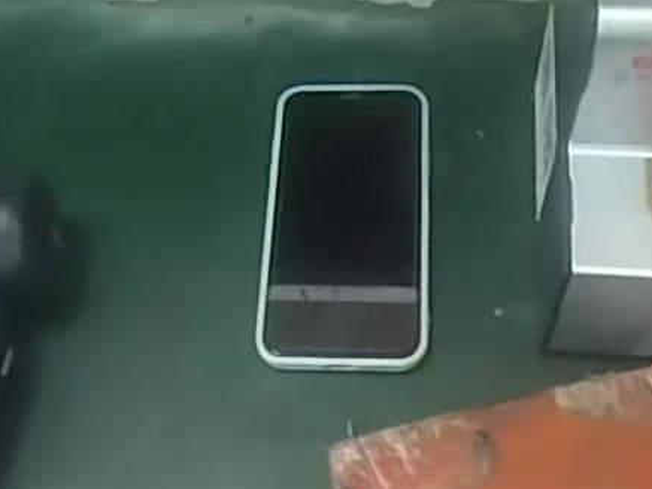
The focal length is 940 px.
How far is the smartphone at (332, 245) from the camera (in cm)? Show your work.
Edge pixels: (343, 85), (341, 370)
Real size across the line of sight ≈ 13.0 cm
Size in pixels = √((343 − 341)² + (370 − 85)²) = 285 px
Distance = focal length × real size ÷ size in pixels = 940 × 13.0 ÷ 285 = 42.9 cm
